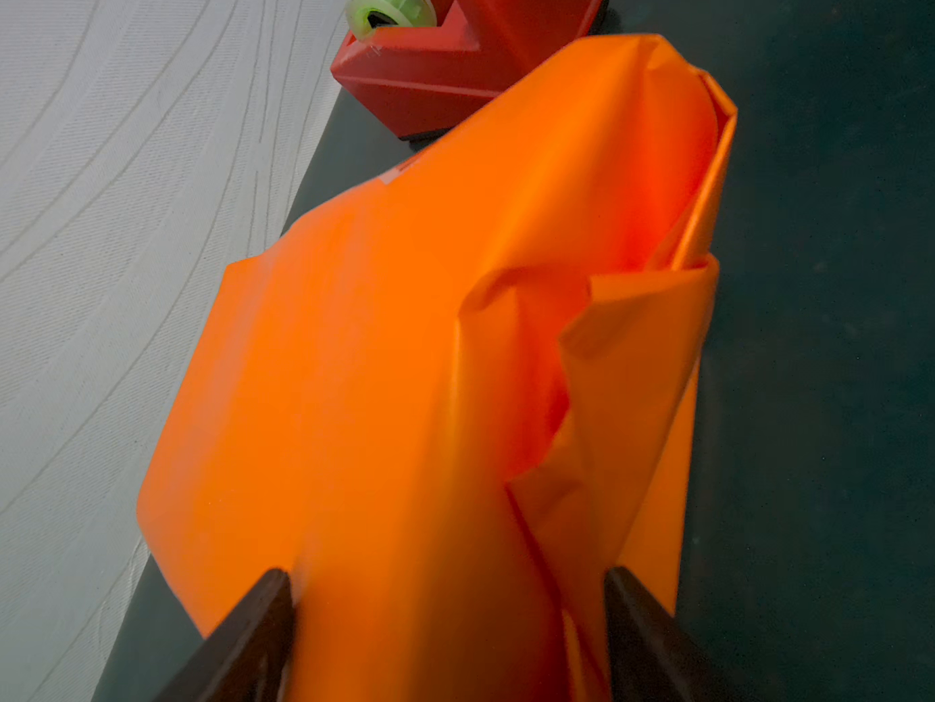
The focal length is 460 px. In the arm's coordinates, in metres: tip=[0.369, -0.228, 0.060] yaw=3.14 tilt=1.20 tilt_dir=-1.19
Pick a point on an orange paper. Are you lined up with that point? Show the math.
Orange paper: pixel (427, 434)
Where the gripper would land if lowered straight down: (438, 604)
Offset right in the picture ~ 0.026 m, after correcting for the viewing angle (in raw pixels, the point is left of the landing spot)
Offset up in the picture ~ 0.019 m
Picture right, in the arm's axes = (cos(yaw), sin(yaw)) = (cos(3.14), sin(3.14)) = (-1.000, 0.002)
Picture up, in the arm's axes = (-sin(yaw), cos(yaw)) = (-0.002, -1.000)
Move = offset right * picture right + offset up * picture up = 0.026 * (-1.000, 0.002) + 0.019 * (-0.002, -1.000) = (-0.026, -0.019) m
Target = tip + move = (0.369, -0.228) + (-0.026, -0.019) = (0.343, -0.247) m
Distance to move = sqrt((-0.026)**2 + (-0.019)**2) = 0.032 m
Lined up (within 0.02 m)? 0.032 >= 0.02, so no
